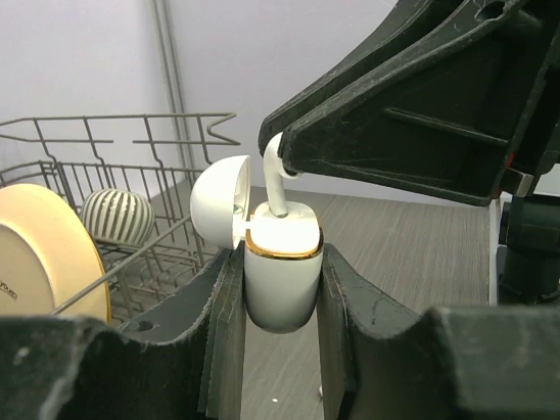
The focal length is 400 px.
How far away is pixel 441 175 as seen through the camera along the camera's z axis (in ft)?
0.48

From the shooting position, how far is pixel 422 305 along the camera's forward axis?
0.51m

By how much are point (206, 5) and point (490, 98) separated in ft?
2.82

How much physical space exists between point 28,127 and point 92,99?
0.14 metres

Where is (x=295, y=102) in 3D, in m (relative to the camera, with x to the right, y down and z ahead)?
(0.006, -0.039, 0.145)

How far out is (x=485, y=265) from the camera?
574mm

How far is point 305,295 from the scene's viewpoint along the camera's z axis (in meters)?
0.12

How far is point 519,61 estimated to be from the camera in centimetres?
13.0

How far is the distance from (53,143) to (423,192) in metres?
0.77

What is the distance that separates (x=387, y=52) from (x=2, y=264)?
0.37 meters

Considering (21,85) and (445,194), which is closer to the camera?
(445,194)

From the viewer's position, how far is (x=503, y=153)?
5.36 inches

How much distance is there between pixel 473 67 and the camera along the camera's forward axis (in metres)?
0.13

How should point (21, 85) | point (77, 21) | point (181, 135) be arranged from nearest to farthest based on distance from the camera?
point (21, 85) < point (77, 21) < point (181, 135)

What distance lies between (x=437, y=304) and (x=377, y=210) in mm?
289

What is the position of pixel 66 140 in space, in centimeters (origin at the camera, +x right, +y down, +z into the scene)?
(-34.5, -11.3, 65.4)

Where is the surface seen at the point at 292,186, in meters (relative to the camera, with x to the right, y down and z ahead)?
(0.030, -0.054, 0.914)

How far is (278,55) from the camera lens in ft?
2.72

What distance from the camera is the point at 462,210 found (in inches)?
29.20

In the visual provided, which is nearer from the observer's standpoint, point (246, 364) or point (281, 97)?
point (246, 364)

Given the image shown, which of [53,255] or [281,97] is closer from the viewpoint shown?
[53,255]

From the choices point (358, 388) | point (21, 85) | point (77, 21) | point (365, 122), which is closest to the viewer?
point (358, 388)

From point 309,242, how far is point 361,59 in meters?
0.08
